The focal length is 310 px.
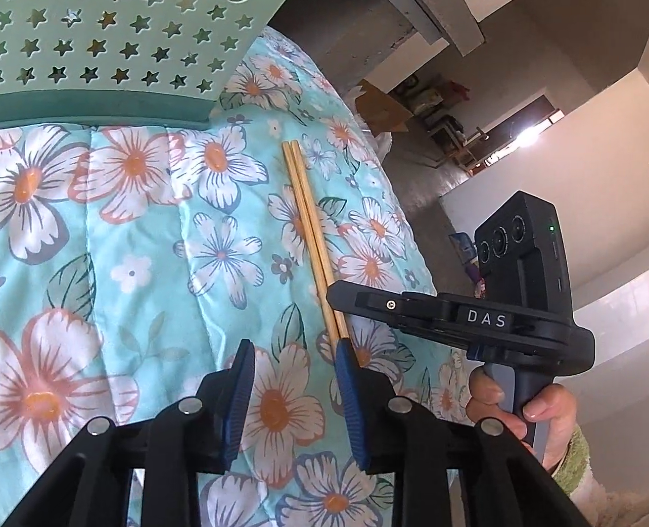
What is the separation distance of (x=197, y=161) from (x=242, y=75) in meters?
0.135

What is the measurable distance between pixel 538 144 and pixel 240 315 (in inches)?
104.71

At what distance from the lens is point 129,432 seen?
0.207 feet

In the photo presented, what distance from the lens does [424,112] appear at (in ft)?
12.963

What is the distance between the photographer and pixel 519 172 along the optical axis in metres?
2.033

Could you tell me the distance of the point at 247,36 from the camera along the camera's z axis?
0.140 m

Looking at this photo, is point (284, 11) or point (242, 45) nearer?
point (242, 45)

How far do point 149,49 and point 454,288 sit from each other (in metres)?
2.047

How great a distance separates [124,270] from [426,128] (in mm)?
4433

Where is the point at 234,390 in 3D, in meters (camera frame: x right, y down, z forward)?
(-0.027, 0.038, 0.085)

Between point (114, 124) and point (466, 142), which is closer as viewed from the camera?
point (114, 124)

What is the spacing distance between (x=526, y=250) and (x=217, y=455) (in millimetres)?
193

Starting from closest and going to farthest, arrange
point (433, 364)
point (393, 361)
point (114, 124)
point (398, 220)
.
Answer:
1. point (114, 124)
2. point (393, 361)
3. point (433, 364)
4. point (398, 220)

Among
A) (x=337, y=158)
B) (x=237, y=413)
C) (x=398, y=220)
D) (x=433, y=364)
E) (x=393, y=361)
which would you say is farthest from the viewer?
(x=398, y=220)

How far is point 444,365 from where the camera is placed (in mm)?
256

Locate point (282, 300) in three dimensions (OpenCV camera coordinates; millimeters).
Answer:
(-23, 20, 168)

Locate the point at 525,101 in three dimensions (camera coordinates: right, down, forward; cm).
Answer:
(302.4, -238.6, 341.4)

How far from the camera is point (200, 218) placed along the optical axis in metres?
0.151

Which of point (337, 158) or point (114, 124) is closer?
point (114, 124)

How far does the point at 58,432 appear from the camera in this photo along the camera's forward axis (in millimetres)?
67

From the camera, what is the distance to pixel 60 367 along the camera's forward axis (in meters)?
0.079

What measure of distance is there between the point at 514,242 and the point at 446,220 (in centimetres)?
245.2

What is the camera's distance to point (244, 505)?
10.2cm
